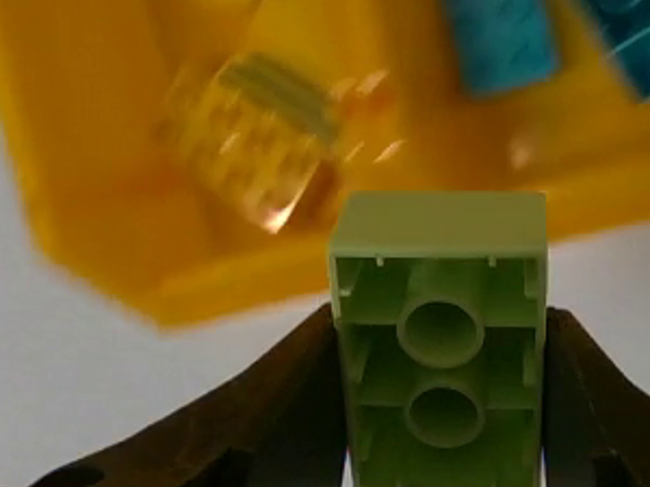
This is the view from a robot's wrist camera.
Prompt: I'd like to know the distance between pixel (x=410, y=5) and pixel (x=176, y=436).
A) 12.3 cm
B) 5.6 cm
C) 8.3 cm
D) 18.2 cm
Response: D) 18.2 cm

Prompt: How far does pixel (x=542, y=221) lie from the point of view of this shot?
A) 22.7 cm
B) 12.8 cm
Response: B) 12.8 cm

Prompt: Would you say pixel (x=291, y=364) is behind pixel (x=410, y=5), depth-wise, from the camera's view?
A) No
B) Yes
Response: A) No

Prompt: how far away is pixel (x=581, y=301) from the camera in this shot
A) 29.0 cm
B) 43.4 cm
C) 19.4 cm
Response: A) 29.0 cm

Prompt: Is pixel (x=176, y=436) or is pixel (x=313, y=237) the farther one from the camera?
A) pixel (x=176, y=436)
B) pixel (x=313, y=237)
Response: B) pixel (x=313, y=237)

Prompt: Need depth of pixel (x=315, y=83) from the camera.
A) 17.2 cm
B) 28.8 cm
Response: B) 28.8 cm

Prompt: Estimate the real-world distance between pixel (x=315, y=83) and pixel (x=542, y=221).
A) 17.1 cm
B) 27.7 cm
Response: A) 17.1 cm

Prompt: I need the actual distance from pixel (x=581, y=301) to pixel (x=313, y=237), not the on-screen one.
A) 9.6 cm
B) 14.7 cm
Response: A) 9.6 cm

